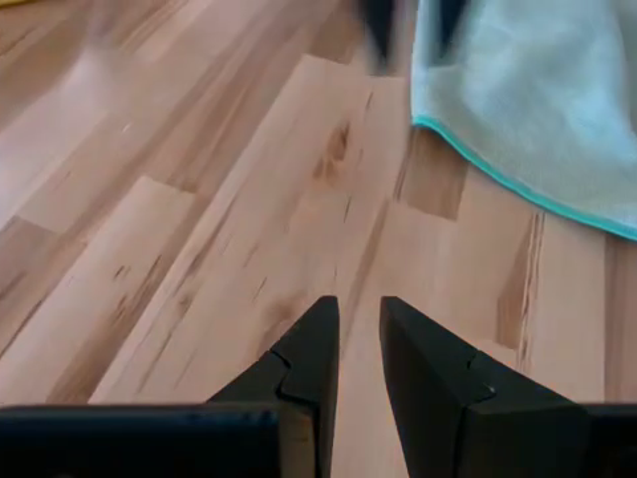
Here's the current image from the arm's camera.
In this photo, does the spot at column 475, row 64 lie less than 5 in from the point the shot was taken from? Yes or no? No.
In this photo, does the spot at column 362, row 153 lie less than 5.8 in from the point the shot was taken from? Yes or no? No.
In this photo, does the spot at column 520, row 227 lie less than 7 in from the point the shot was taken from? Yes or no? No.
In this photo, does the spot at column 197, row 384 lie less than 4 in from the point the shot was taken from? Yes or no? No.
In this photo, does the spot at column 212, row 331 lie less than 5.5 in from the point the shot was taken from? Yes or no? No.
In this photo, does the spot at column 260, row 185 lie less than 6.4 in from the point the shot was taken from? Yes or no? No.
